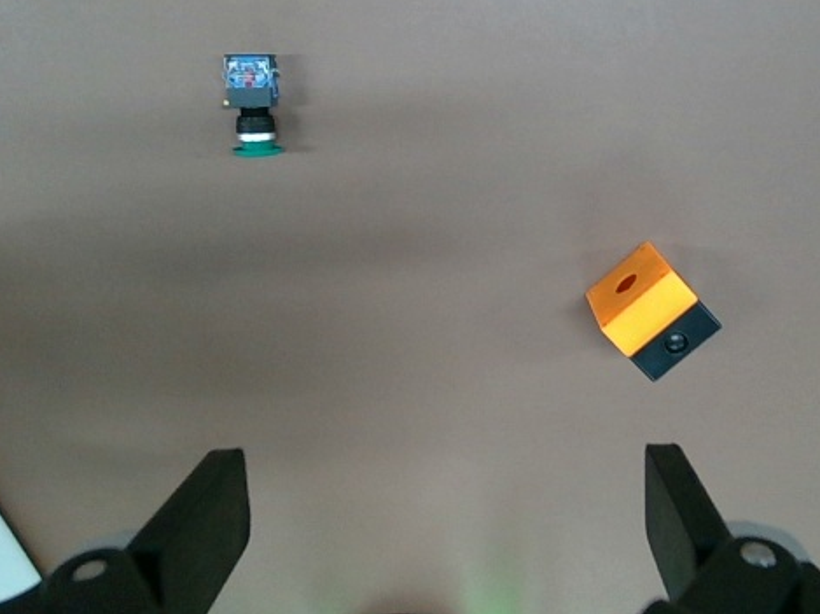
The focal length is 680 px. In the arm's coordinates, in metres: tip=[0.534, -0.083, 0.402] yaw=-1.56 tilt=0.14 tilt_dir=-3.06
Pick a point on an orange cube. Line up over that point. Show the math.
Orange cube: pixel (642, 308)
Where the gripper would land: (468, 157)
Gap right in the picture: about 0.133 m
Gap up in the picture: about -0.106 m
Picture right, in the arm's axes = (cos(yaw), sin(yaw)) = (cos(-1.56), sin(-1.56)) = (0.011, -1.000)
Picture up, in the arm's axes = (-sin(yaw), cos(yaw)) = (1.000, 0.011)
Move = gap right * picture right + gap up * picture up = 0.133 * (0.011, -1.000) + (-0.106) * (1.000, 0.011) = (-0.105, -0.134) m
Goal = tip + move = (0.534, -0.083) + (-0.105, -0.134) = (0.429, -0.217) m
Distance to move = sqrt((-0.105)^2 + (-0.134)^2) = 0.170 m
Lined up before moving (within 0.02 m)? 0.170 >= 0.02, so no
